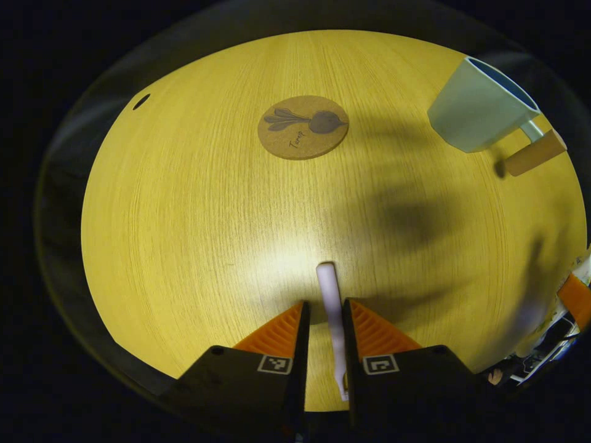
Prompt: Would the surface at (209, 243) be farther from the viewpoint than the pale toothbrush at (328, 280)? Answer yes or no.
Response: Yes

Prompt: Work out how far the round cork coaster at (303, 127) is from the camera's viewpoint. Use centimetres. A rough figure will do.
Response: 14 cm

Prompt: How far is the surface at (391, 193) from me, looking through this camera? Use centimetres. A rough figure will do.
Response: 13 cm

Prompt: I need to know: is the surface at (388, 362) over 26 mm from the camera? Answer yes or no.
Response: Yes

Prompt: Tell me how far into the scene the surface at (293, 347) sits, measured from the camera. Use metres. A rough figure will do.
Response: 0.08 m

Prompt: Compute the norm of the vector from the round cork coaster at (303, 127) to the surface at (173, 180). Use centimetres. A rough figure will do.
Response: 14 cm

